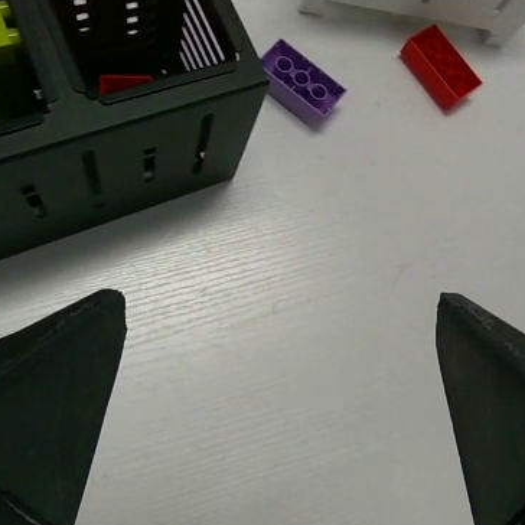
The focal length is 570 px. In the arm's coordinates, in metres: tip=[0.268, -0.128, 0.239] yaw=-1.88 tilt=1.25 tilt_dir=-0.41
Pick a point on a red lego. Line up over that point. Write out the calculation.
Red lego: pixel (431, 58)
Where the gripper would land: (192, 386)
Gap right in the image ≈ 0.173 m
Gap up in the image ≈ 0.263 m
Image right, in the arm's axes = (cos(yaw), sin(yaw)) = (cos(-1.88), sin(-1.88)) = (-0.304, -0.953)
Image up, in the arm's axes = (-sin(yaw), cos(yaw)) = (0.953, -0.304)
Move = gap right × image right + gap up × image up = 0.173 × (-0.304, -0.953) + 0.263 × (0.953, -0.304) = (0.198, -0.245) m
Target = tip + move = (0.268, -0.128) + (0.198, -0.245) = (0.466, -0.373) m
Distance to move = √(0.198² + (-0.245)²) = 0.315 m
Lined up before the move (within 0.02 m)? 0.315 ≥ 0.02, so no
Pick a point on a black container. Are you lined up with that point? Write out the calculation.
Black container: pixel (121, 0)
Where the gripper would land: (192, 386)
Gap right in the image ≈ -0.063 m
Gap up in the image ≈ 0.201 m
Image right, in the arm's axes = (cos(yaw), sin(yaw)) = (cos(-1.88), sin(-1.88)) = (-0.304, -0.953)
Image up, in the arm's axes = (-sin(yaw), cos(yaw)) = (0.953, -0.304)
Move = gap right × image right + gap up × image up = -0.063 × (-0.304, -0.953) + 0.201 × (0.953, -0.304) = (0.211, -0.001) m
Target = tip + move = (0.268, -0.128) + (0.211, -0.001) = (0.479, -0.129) m
Distance to move = √(0.211² + (-0.001)²) = 0.211 m
Lined up (within 0.02 m)? 0.211 ≥ 0.02, so no
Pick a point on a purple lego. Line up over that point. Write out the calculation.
Purple lego: pixel (303, 90)
Where the gripper would land: (192, 386)
Gap right in the image ≈ 0.065 m
Gap up in the image ≈ 0.214 m
Image right, in the arm's axes = (cos(yaw), sin(yaw)) = (cos(-1.88), sin(-1.88)) = (-0.304, -0.953)
Image up, in the arm's axes = (-sin(yaw), cos(yaw)) = (0.953, -0.304)
Move = gap right × image right + gap up × image up = 0.065 × (-0.304, -0.953) + 0.214 × (0.953, -0.304) = (0.184, -0.127) m
Target = tip + move = (0.268, -0.128) + (0.184, -0.127) = (0.452, -0.255) m
Distance to move = √(0.184² + (-0.127)²) = 0.224 m
Lined up before the move (within 0.02 m)? 0.224 ≥ 0.02, so no
